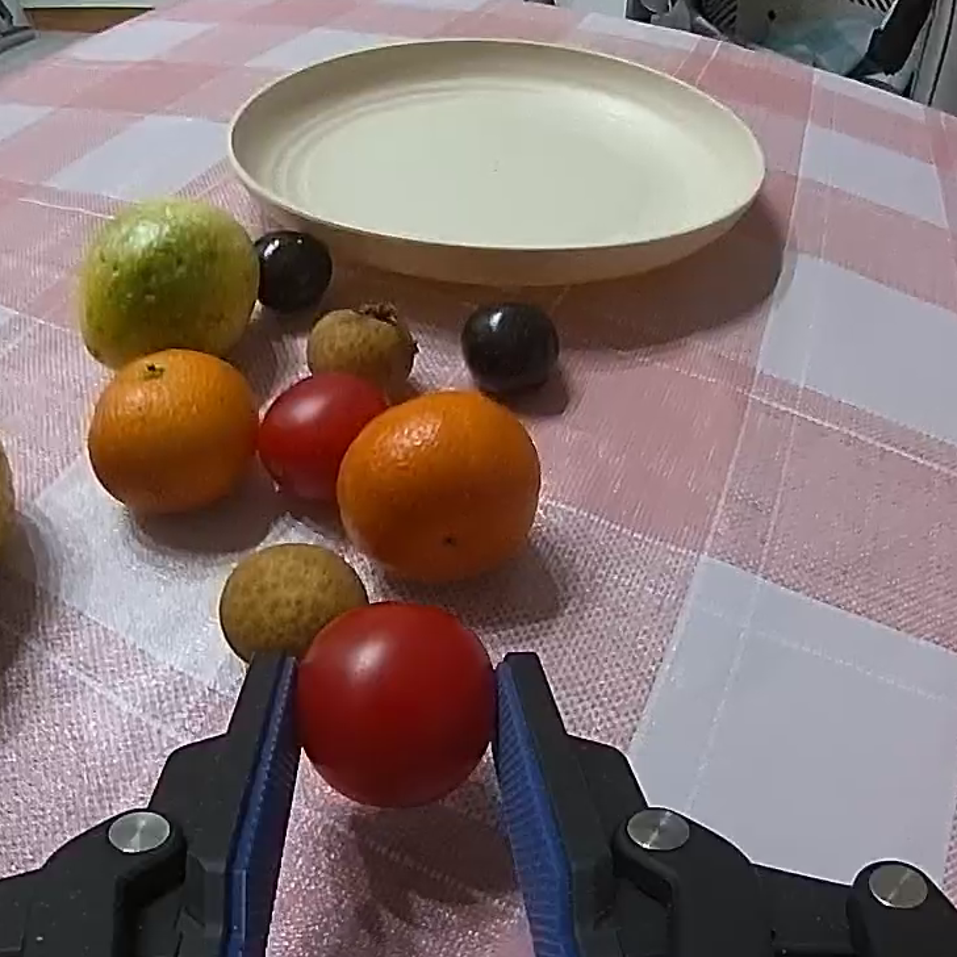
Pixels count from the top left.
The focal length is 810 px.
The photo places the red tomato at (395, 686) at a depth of 10.5 centimetres.
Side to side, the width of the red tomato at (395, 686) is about 2.8 centimetres.
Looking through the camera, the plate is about 29.0 centimetres away.
